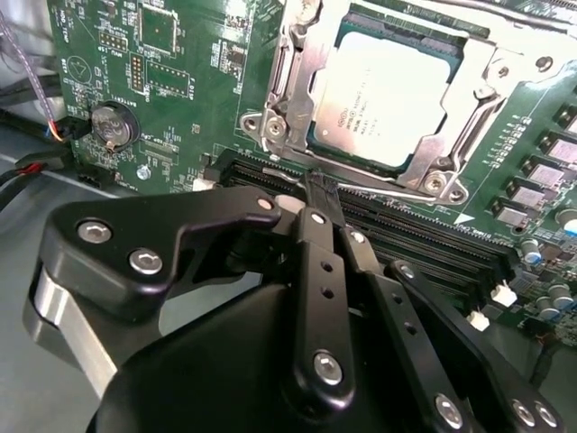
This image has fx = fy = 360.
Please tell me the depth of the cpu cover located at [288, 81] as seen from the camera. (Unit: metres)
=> 0.136 metres
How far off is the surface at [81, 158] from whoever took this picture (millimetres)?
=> 195 millimetres
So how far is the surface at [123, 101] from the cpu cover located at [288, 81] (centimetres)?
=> 8.4 centimetres
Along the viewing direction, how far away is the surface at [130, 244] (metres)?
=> 0.074 metres
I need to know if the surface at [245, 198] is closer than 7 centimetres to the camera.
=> No
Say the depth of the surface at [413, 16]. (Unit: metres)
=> 0.116 metres
